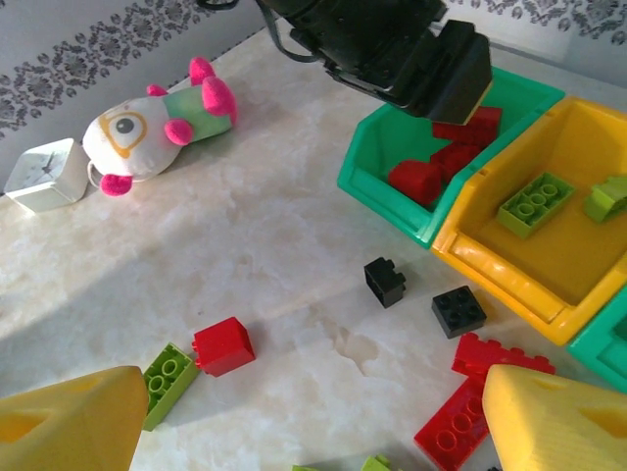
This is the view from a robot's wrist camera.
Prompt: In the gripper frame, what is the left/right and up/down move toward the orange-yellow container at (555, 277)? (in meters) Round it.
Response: Shift 0.21 meters right and 0.10 meters down.

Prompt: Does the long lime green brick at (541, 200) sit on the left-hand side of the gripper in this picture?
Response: No.

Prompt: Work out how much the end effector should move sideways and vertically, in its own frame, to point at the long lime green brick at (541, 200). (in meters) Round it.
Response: Go 0.21 meters right and 0.05 meters down.

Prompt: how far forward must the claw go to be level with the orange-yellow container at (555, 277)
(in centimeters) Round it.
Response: Approximately 21 centimeters.

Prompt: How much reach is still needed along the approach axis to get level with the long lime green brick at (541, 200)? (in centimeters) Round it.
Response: It's 26 centimeters.

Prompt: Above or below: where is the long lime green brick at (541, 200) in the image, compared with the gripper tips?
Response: The long lime green brick at (541, 200) appears above the gripper tips in the image.

